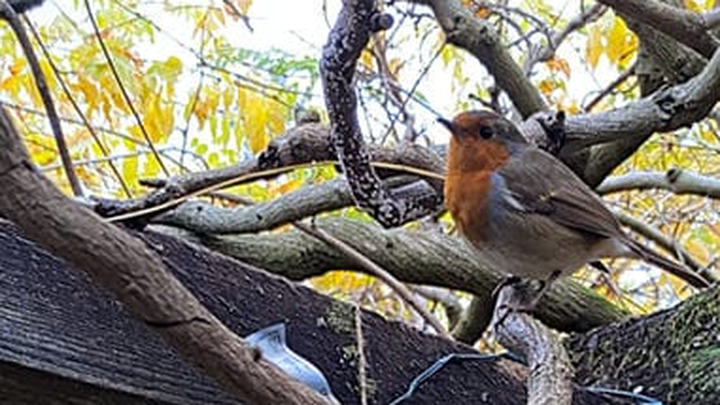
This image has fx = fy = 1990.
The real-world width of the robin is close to 6 centimetres.
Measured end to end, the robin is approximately 14 centimetres.
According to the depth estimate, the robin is 90 centimetres from the camera.
